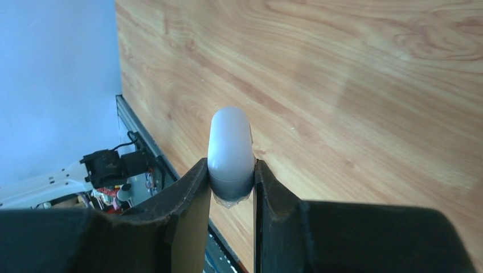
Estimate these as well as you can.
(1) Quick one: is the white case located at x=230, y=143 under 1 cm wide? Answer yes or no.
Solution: no
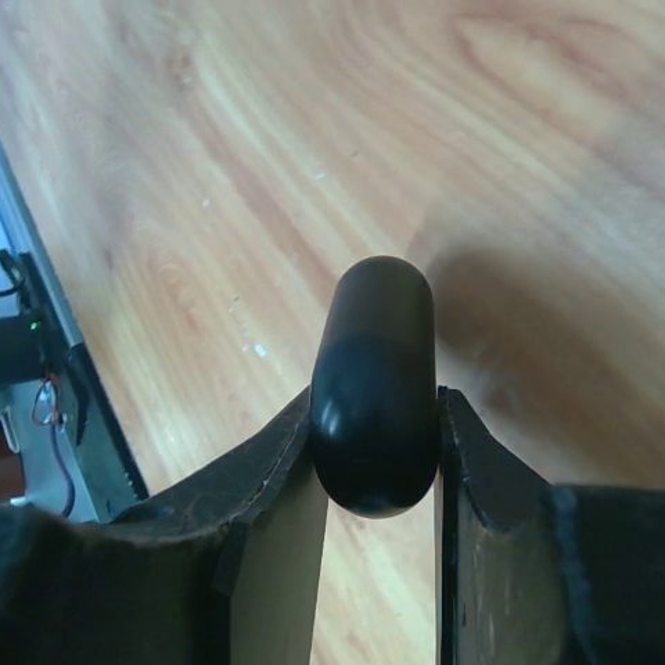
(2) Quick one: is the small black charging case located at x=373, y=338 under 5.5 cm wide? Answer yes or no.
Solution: yes
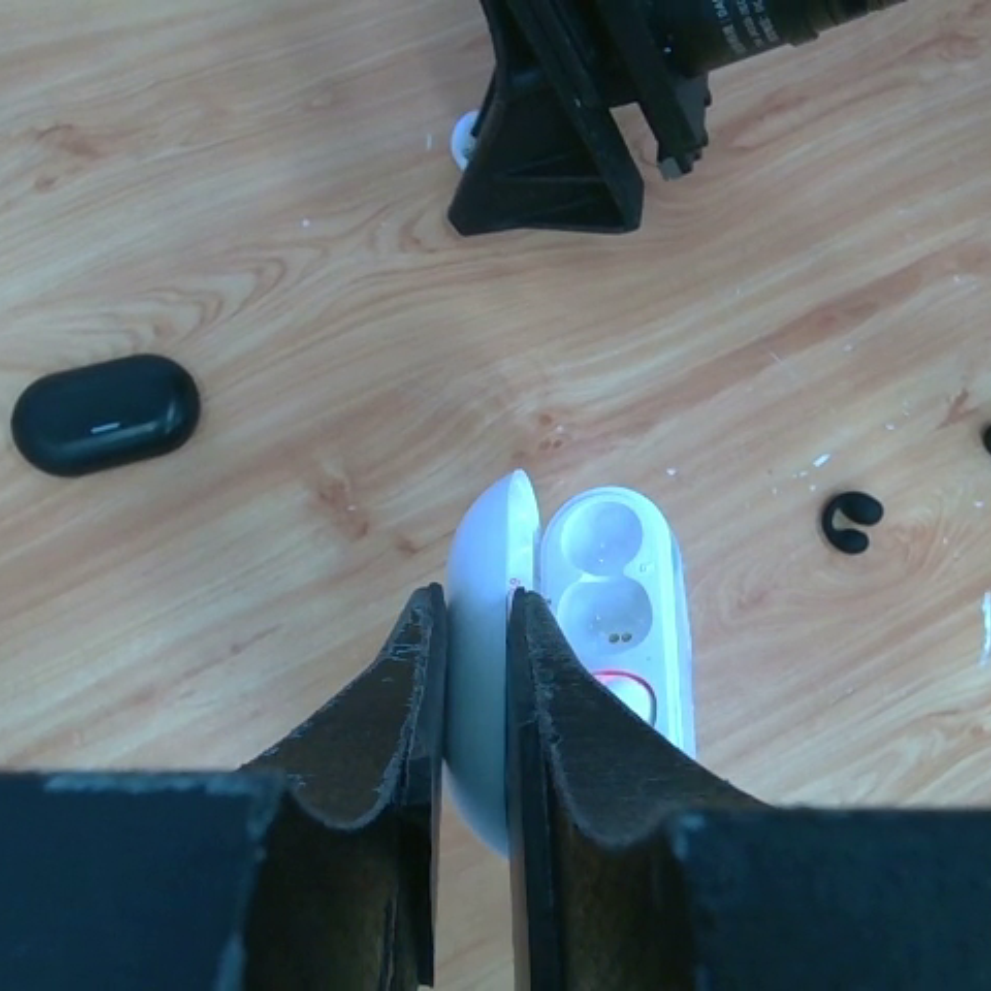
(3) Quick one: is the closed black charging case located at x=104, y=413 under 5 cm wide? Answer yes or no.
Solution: yes
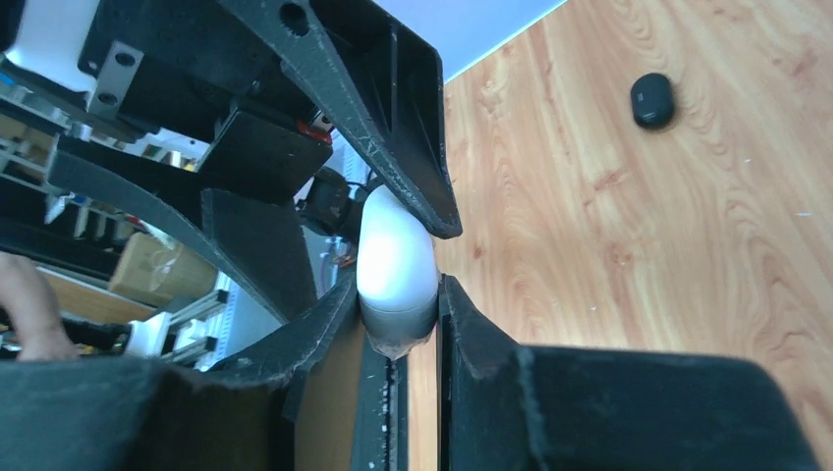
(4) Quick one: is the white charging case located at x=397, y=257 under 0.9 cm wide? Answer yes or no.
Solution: no
